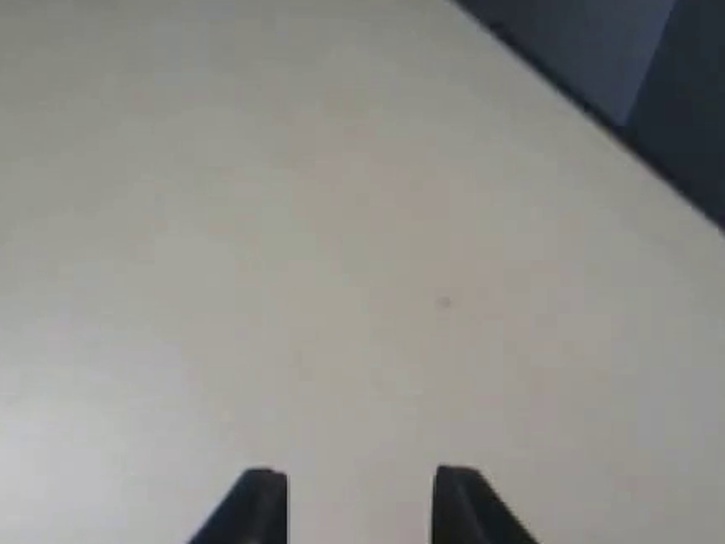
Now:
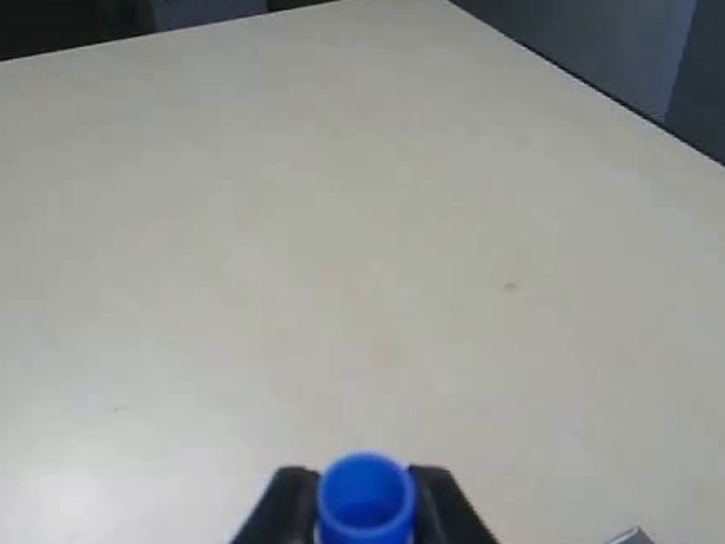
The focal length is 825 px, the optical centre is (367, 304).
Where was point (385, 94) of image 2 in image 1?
[350, 70]
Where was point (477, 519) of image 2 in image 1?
on the gripper
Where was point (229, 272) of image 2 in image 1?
[163, 247]
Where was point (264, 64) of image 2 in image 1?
[225, 22]
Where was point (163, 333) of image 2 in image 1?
[84, 308]
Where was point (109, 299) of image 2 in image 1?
[29, 265]
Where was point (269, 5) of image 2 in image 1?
out of view
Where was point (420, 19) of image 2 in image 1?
out of view
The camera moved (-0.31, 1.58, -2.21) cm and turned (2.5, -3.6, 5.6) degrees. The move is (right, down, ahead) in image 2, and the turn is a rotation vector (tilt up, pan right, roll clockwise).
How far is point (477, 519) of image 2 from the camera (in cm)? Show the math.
In image 1: it moves with the camera, so can't triangulate
Depth ≈ 10.0 cm
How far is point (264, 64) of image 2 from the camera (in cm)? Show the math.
In image 1: (225, 22)
Lens distortion: small
With the camera's turn undone = (225, 22) rotated by (-2.5, 3.6, -5.6) degrees = (255, 76)
Parallax in y = 76 − 64 = 12 px
Pixels from centre = 76 − 304 = -228 px
Depth = (focal length × move down − pixels from centre × move ahead) / parallax = (825 × 1.58 − (-228) × (-2.21)) / 12 = (1303.5 − 503.88) / 12 = 799.62 / 12 = 66.6 cm
